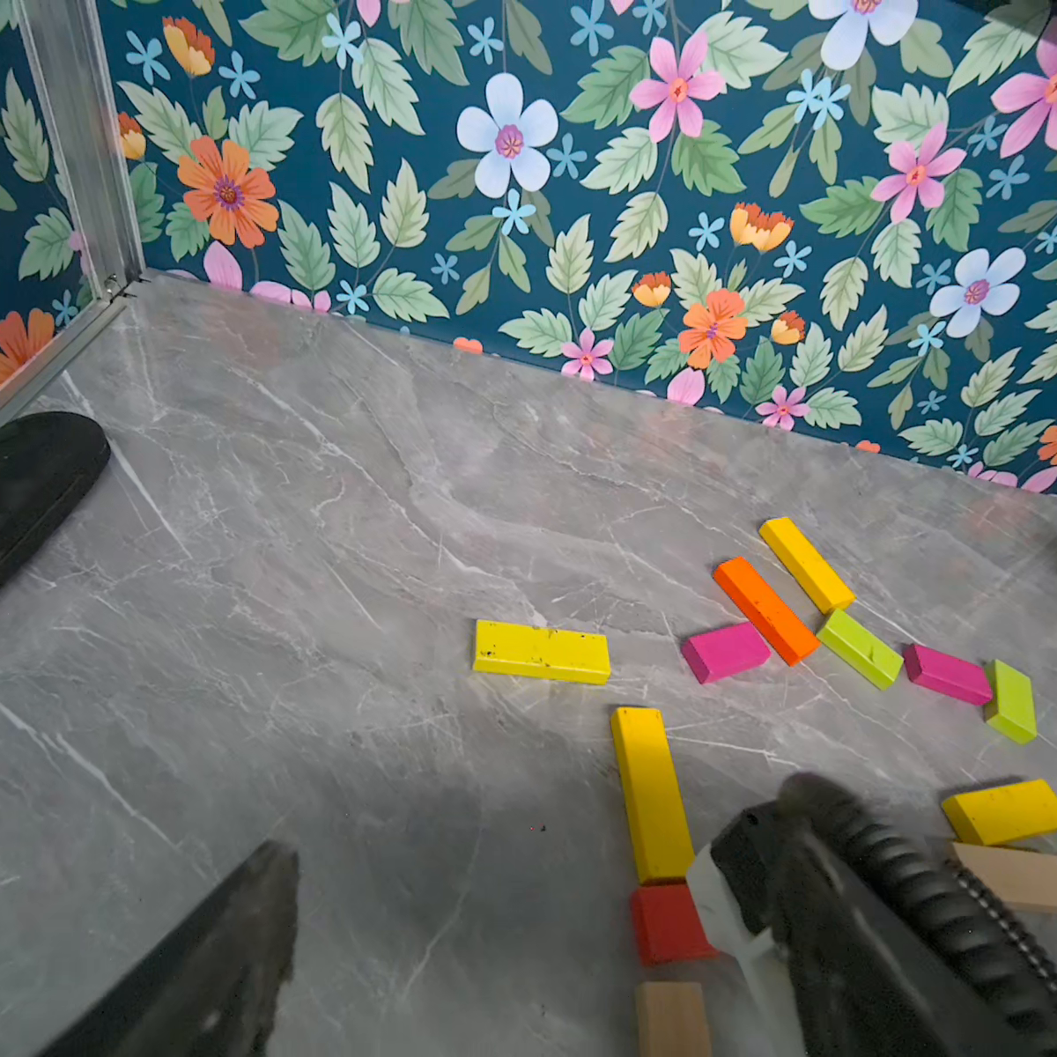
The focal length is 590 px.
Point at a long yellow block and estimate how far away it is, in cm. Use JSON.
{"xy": [511, 647], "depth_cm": 37.7}
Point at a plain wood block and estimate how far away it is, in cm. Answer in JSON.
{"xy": [1033, 883], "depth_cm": 36.7}
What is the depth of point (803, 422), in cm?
71.1
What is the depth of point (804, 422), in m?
0.711
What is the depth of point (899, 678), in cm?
47.1
